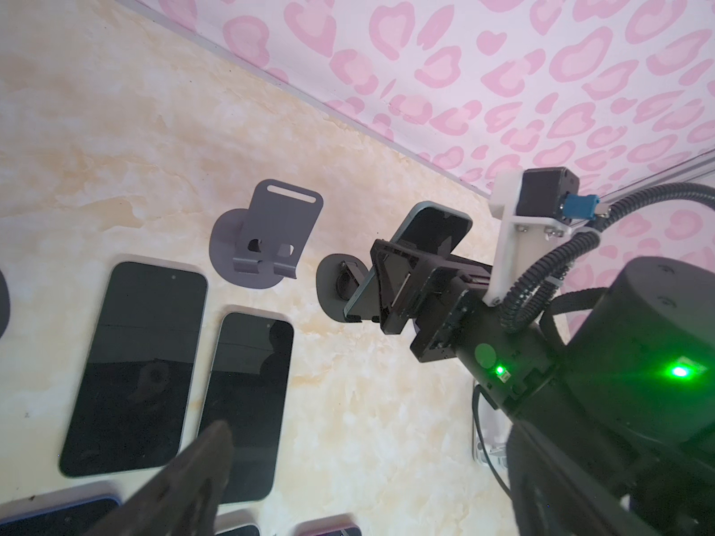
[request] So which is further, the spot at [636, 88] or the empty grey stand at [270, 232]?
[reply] The spot at [636, 88].
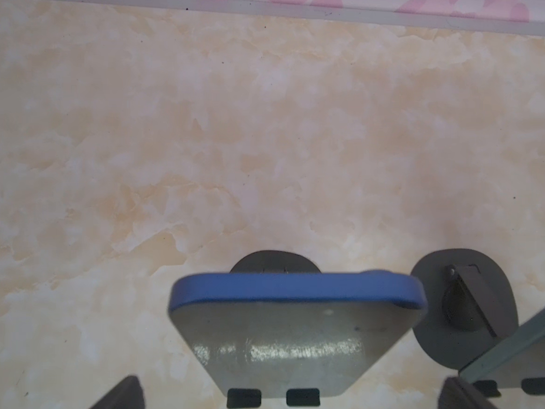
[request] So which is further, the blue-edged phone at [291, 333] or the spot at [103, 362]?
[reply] The spot at [103, 362].
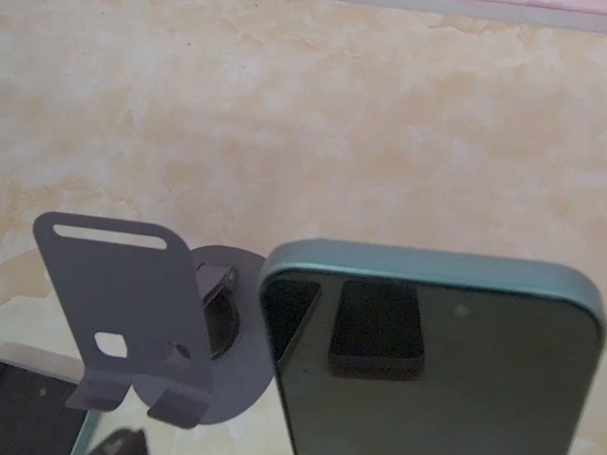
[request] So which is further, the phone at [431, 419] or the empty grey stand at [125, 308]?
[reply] The empty grey stand.
